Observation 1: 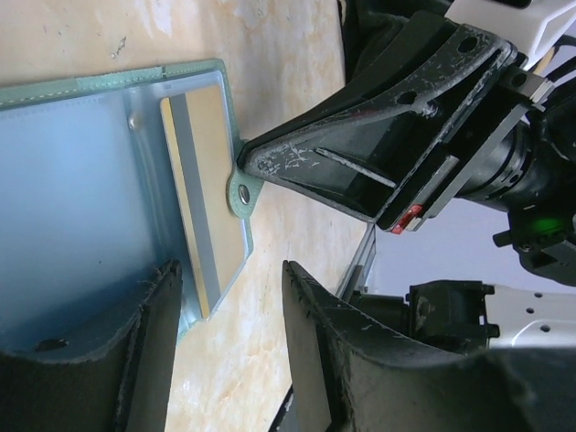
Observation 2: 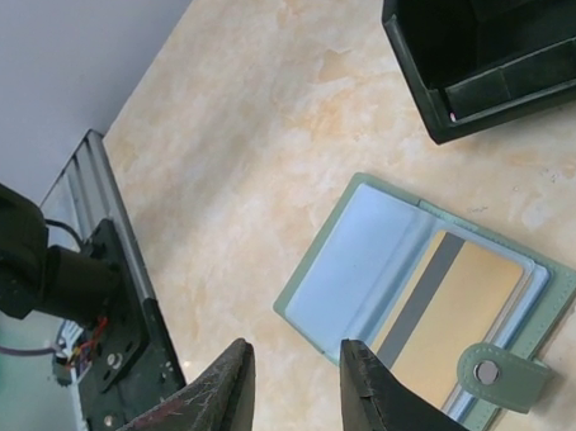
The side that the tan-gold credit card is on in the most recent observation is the right.
